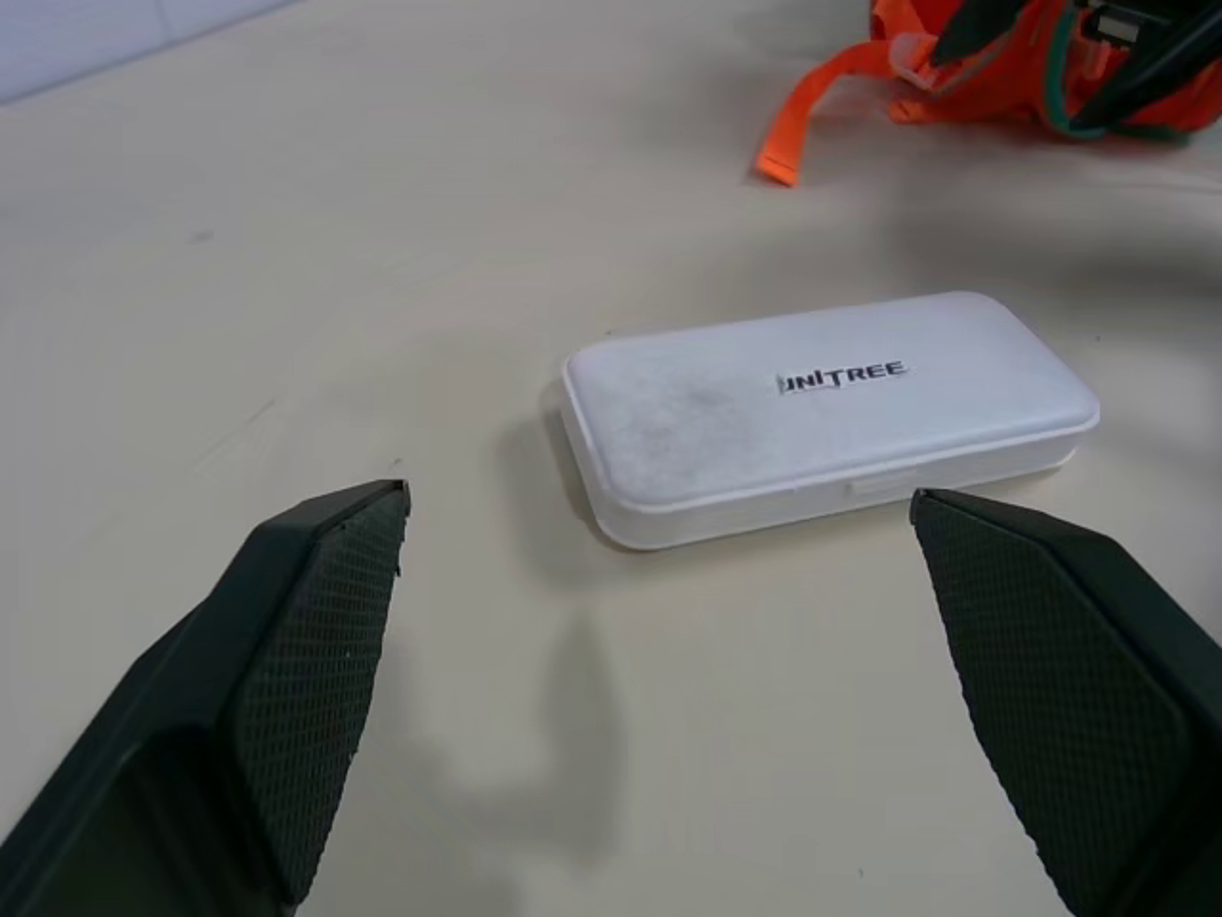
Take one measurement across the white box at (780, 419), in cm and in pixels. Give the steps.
True size ≈ 15.3 cm
Opposite edges: (575, 454), (1071, 372)
Apparent size = √((1071 - 575)² + (454 - 372)²) = 503 px
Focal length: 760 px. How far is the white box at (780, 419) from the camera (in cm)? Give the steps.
Depth = focal length · true size / apparent size = 760 · 15.3 / 503 = 23.1 cm
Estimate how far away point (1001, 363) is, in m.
0.23
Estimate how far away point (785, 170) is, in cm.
36.4
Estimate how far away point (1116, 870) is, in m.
0.06
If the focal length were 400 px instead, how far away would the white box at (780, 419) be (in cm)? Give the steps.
Depth = focal length · true size / apparent size = 400 · 15.3 / 503 = 12.2 cm
